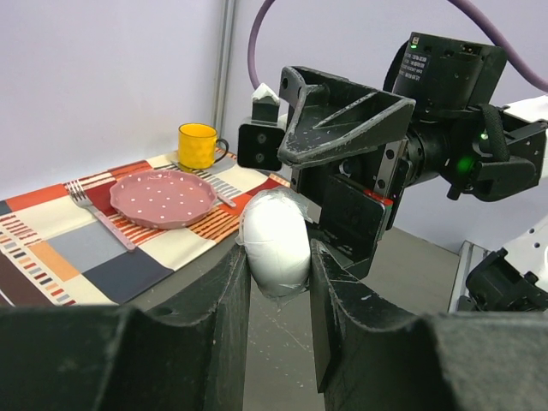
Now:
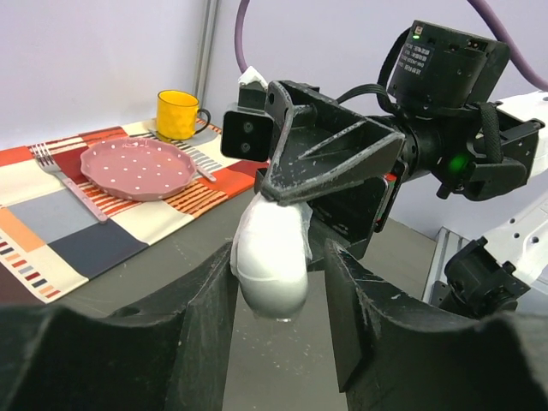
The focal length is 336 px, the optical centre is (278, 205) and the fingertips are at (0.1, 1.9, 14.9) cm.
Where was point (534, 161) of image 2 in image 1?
[544, 160]
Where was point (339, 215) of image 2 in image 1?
[343, 236]
